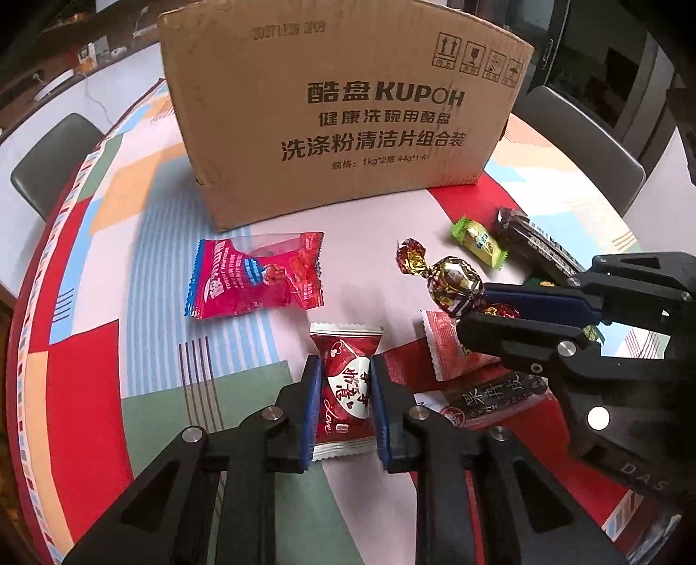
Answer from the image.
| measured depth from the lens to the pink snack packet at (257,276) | 12.3cm |
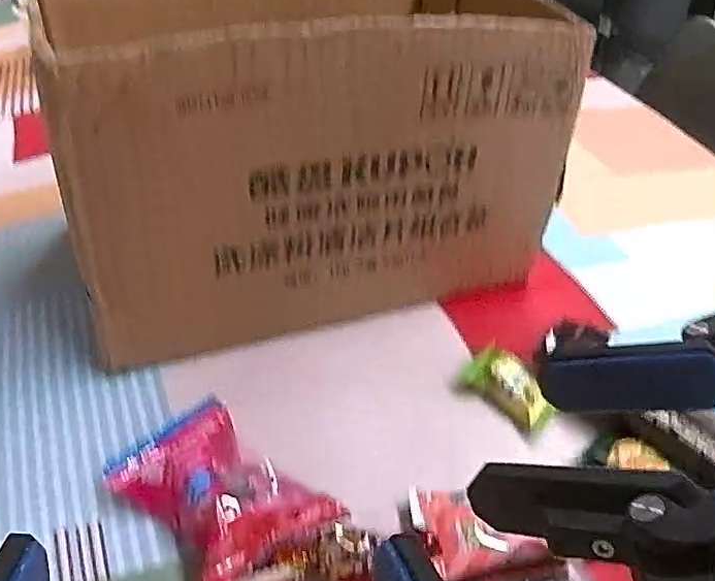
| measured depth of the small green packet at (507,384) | 27.5cm |
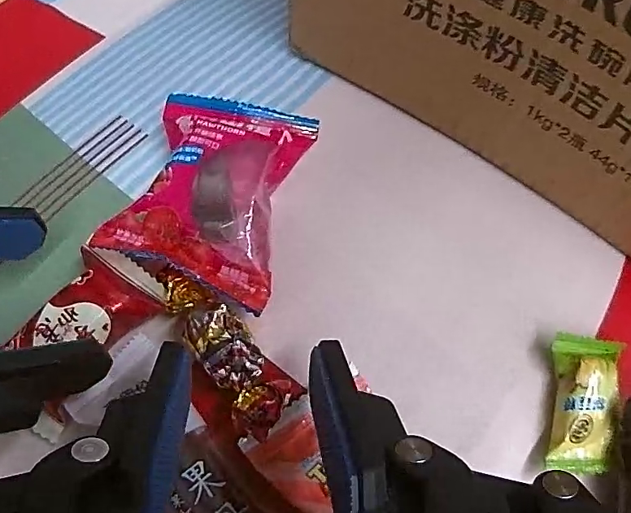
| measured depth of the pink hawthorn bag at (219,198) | 14.6cm |
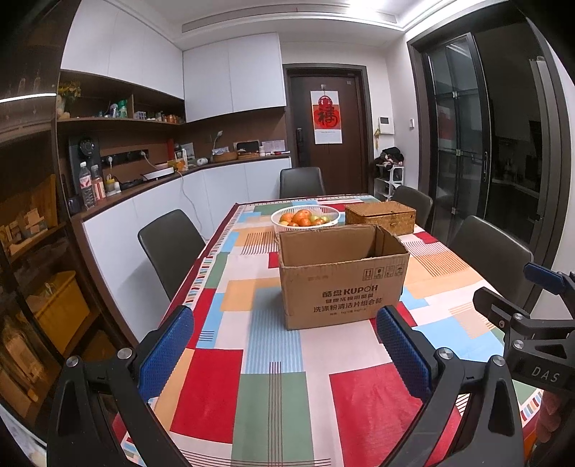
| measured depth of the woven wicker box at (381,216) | 70.5cm |
